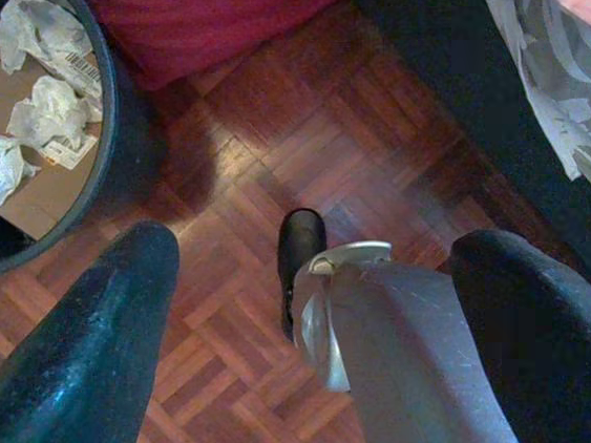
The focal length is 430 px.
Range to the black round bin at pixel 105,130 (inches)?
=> The depth is 13.6in.
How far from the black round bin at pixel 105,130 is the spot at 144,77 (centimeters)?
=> I get 21.6cm.
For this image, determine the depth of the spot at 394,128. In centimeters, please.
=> I'd say 61.9cm.
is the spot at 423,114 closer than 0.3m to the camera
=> No.
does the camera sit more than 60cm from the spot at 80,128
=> No.
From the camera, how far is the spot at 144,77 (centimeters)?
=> Maybe 52.9cm.
